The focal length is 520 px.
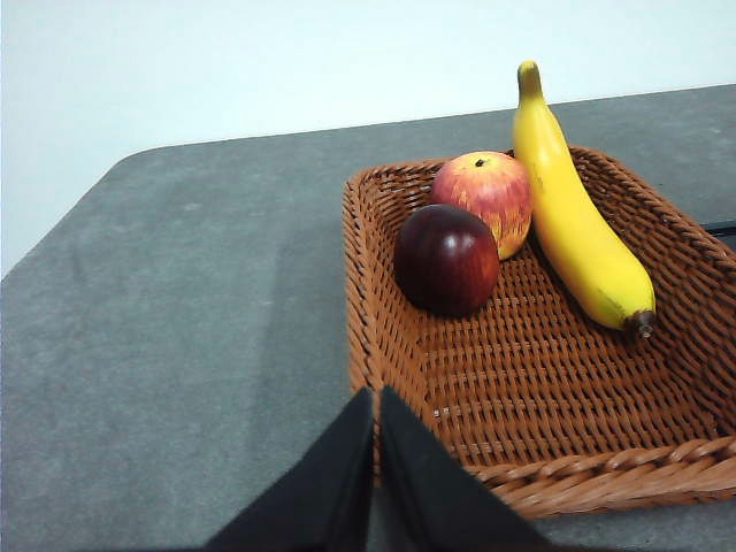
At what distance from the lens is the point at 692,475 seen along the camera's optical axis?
0.169 meters

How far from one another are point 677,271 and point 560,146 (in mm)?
121

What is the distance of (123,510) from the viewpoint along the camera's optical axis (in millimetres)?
240

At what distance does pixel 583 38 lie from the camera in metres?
0.687

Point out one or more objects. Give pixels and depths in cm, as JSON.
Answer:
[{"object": "wicker basket", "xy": [380, 346], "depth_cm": 23.4}, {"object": "apple", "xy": [489, 196], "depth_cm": 33.2}]

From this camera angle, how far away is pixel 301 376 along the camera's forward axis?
30.4cm

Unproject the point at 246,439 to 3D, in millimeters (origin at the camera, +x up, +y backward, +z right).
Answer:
(-84, -268, -67)

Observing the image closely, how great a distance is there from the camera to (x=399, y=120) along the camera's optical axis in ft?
2.356

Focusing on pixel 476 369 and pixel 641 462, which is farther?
pixel 476 369

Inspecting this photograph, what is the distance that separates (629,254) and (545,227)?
6.2 centimetres

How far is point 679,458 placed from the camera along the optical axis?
17.2 cm

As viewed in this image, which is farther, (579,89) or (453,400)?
(579,89)

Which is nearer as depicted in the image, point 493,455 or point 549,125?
point 493,455

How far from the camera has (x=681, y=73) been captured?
0.728 meters

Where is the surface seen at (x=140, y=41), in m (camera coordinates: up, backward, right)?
(0.282, -0.630, -0.283)

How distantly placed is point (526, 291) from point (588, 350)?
62 millimetres

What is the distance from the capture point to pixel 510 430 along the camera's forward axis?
9.91 inches

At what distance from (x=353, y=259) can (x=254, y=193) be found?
11.33 inches
